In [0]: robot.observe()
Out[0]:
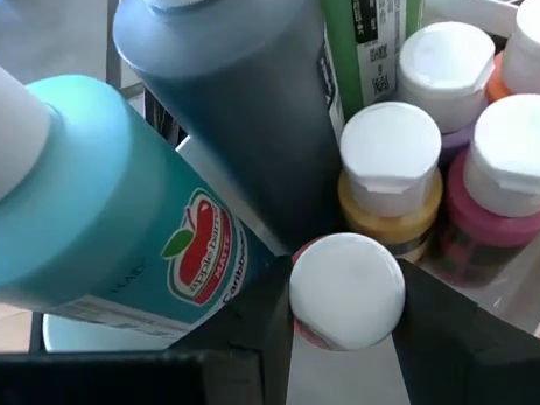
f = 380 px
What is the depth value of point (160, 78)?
8.1 centimeters.
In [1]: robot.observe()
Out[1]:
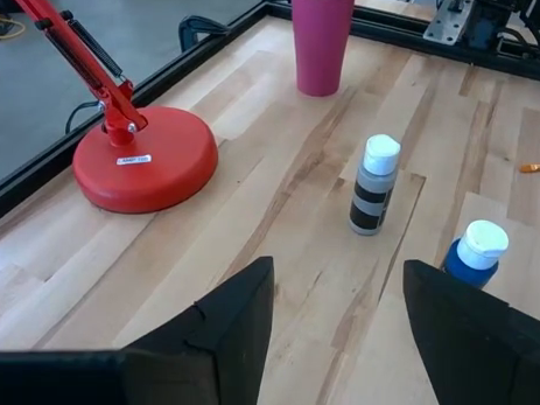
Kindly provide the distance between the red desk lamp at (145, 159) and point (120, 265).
11.2 centimeters.
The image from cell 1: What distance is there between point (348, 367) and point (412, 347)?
5.4 centimeters.
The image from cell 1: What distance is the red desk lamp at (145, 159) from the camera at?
39.7 centimeters.
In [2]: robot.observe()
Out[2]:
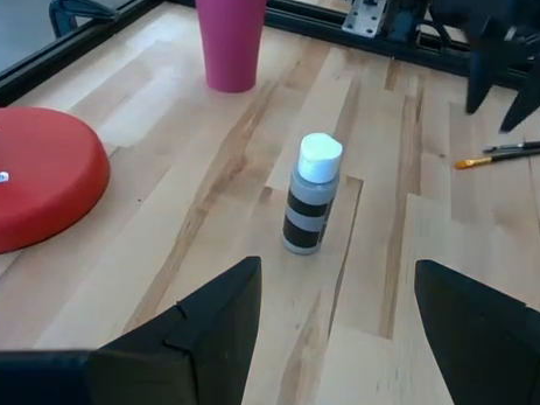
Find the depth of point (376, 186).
35.9 centimeters.
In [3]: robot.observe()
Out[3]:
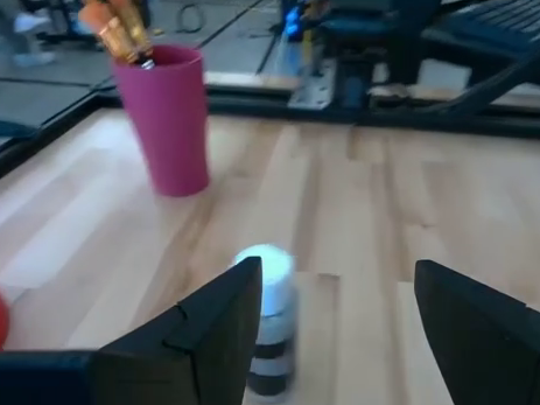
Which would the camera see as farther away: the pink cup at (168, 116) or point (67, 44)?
Point (67, 44).
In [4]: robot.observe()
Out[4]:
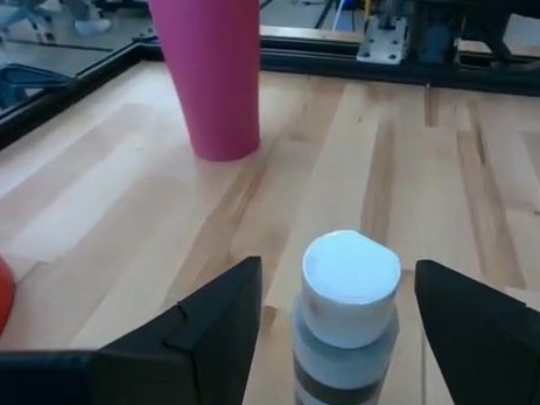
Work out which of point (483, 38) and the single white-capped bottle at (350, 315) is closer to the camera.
The single white-capped bottle at (350, 315).
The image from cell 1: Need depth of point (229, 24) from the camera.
62.2 centimeters.
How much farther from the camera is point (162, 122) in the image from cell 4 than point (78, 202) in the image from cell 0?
30.5 centimeters.
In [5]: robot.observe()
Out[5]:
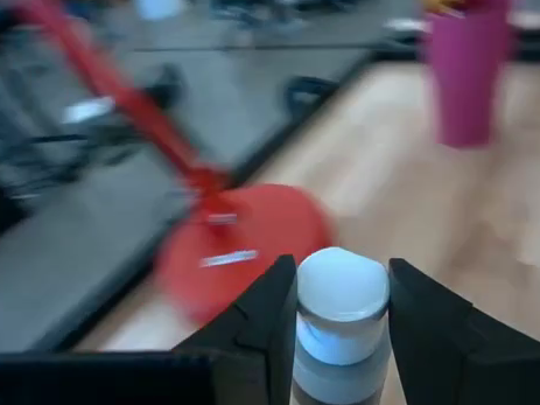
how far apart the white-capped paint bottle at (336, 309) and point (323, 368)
2.3 centimeters.
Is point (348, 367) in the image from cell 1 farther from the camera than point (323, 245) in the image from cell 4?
Yes.
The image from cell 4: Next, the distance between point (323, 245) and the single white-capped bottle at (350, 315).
2.0 centimeters.
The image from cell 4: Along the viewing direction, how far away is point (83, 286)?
22.6 centimeters.
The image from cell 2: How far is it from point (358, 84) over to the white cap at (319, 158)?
29.2 centimeters.
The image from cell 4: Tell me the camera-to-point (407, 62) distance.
41.4 centimeters.
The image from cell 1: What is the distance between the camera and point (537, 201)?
37.2 centimeters.
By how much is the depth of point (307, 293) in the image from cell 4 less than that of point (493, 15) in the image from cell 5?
18.6 centimeters.
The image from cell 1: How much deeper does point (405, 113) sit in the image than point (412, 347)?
19.6 centimeters.
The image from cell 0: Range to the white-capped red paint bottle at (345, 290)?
8.4 centimeters.
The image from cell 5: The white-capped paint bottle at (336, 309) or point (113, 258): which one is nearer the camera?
The white-capped paint bottle at (336, 309).
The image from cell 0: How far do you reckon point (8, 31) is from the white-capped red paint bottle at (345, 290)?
259.6 centimeters.
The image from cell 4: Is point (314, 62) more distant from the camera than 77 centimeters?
No.
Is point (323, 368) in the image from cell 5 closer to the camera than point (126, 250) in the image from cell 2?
Yes.
